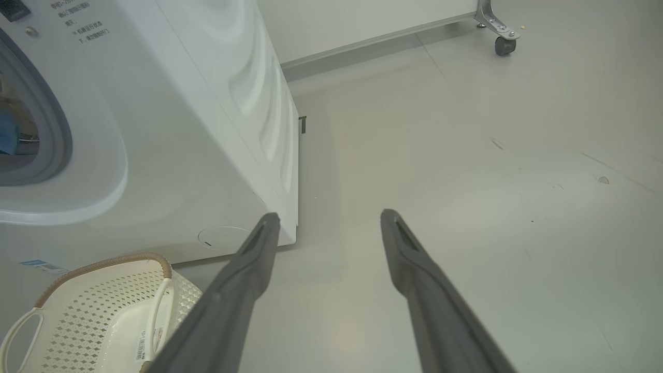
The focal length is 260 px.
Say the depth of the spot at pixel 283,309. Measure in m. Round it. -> 0.45
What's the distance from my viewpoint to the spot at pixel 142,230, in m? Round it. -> 0.42
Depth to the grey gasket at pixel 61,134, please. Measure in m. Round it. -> 0.28
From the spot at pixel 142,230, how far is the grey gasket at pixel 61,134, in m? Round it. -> 0.19
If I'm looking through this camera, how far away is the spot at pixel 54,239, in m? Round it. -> 0.42
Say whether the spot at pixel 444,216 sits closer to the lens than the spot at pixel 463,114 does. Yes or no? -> Yes
